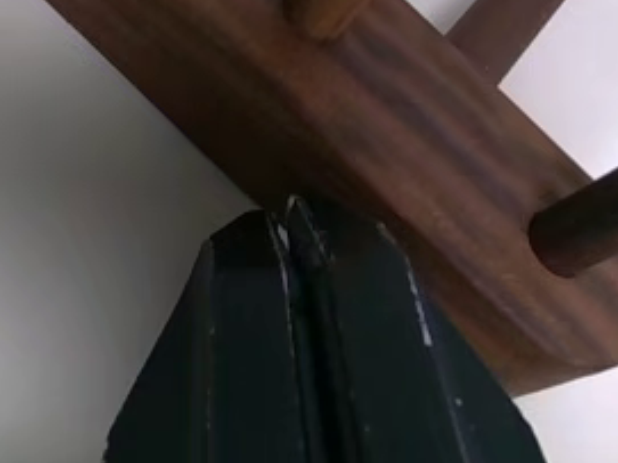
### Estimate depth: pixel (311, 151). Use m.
0.099 meters

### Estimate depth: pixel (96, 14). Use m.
0.108 meters

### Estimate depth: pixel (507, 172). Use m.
0.106 meters

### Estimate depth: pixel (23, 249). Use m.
0.100 meters

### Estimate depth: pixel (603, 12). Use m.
0.163 meters

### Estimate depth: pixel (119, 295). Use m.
0.103 meters

